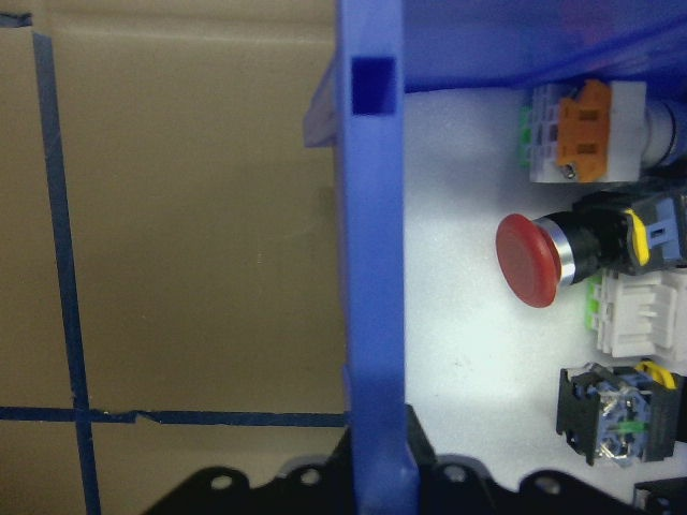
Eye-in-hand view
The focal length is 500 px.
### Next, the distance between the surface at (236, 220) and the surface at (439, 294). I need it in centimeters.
13

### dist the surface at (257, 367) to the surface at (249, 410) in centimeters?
3

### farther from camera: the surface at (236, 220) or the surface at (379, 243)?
surface at (236, 220)

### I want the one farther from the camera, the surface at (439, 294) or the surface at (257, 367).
surface at (257, 367)

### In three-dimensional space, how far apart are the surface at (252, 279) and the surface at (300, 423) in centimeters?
10

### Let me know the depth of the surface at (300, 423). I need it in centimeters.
33

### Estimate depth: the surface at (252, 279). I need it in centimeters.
30

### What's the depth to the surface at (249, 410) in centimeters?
32

